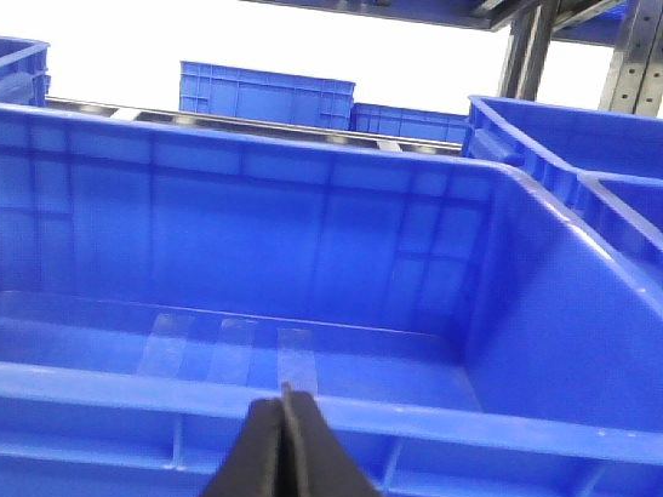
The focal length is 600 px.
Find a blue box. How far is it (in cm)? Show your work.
Pixel: (230, 91)
Endpoints: (180, 85), (350, 106)
Span in the image = √((350 - 180)² + (106 - 85)²) = 171 px
Physical span ≈ 41.8 cm
Depth = focal length × physical span / span in the image = 600 × 41.8 / 171 = 146.7 cm
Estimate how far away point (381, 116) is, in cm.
169.5
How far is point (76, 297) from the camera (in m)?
0.520
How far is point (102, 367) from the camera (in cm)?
44.8
